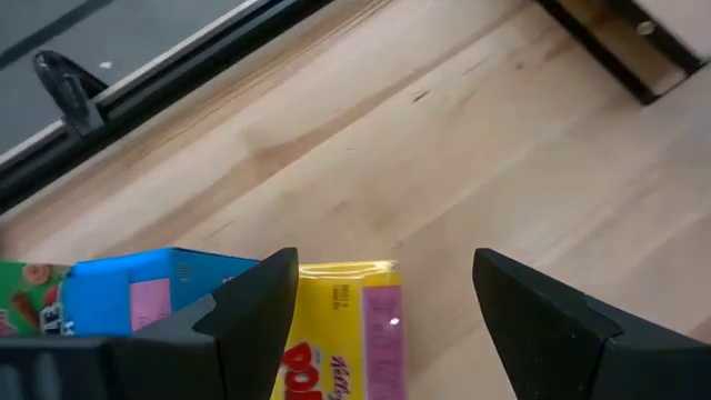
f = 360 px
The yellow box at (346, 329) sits 2.5 centimetres from the gripper's fingertips.
